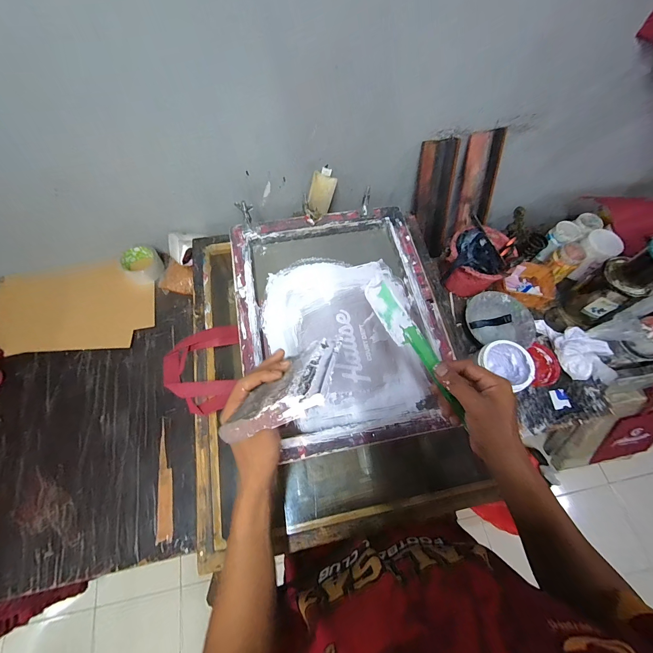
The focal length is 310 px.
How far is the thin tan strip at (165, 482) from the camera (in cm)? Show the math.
Opposite edges: (164, 419), (163, 543)
Real size ≈ 24.6 cm
Apparent size = √((164 − 163)² + (543 − 419)²) = 124 px
Distance from the camera = focal length × real size / apparent size = 310 × 24.6 / 124 = 61.5 cm
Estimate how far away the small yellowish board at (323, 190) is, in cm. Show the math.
Opposite edges: (327, 168), (315, 219)
Real size ≈ 12.3 cm
Apparent size = √((327 − 315)² + (219 − 168)²) = 52 px
Distance from the camera = focal length × real size / apparent size = 310 × 12.3 / 52 = 73.3 cm
